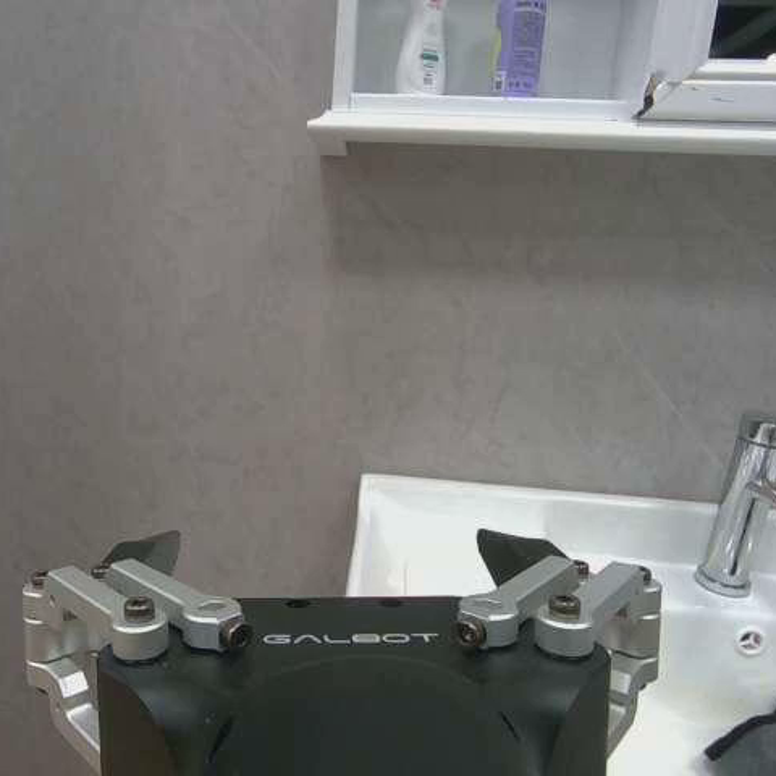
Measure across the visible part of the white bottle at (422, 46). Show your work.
Physical size ≈ 4.0 cm
Edge pixels: (403, 46), (445, 46)
Size in the image = 445 - 403 = 42 px
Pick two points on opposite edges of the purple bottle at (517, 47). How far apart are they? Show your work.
Physical size ≈ 4.1 cm
Edge pixels: (497, 46), (542, 49)
Size in the image = sqrt((542 - 497)^2 + (49 - 46)^2) = 45 px
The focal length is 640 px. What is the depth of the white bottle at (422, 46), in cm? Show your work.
Distance from the camera = focal length * physical size / size in the image = 640 * 4.0 / 42 = 61.0 cm
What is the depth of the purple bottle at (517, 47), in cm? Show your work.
Distance from the camera = focal length * physical size / size in the image = 640 * 4.1 / 45 = 58.3 cm
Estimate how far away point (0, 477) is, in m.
0.84
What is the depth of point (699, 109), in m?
0.55
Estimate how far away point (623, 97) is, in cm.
60.2
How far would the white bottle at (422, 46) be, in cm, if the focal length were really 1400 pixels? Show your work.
Distance from the camera = focal length * physical size / size in the image = 1400 * 4.0 / 42 = 133.3 cm
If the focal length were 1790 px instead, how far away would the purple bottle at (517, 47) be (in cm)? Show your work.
Distance from the camera = focal length * physical size / size in the image = 1790 * 4.1 / 45 = 163.1 cm
